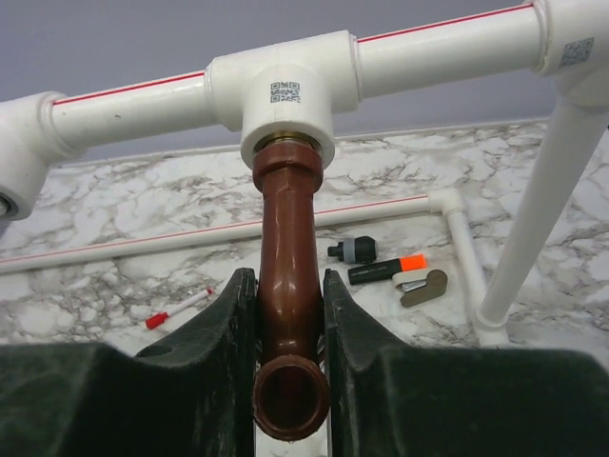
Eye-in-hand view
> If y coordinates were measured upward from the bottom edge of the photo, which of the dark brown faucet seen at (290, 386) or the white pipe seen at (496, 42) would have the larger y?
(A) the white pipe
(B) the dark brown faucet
(A)
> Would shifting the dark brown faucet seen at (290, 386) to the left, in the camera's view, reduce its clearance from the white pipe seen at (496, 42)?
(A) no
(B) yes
(A)
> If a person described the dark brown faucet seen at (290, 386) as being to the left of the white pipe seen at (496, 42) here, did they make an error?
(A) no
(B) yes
(A)
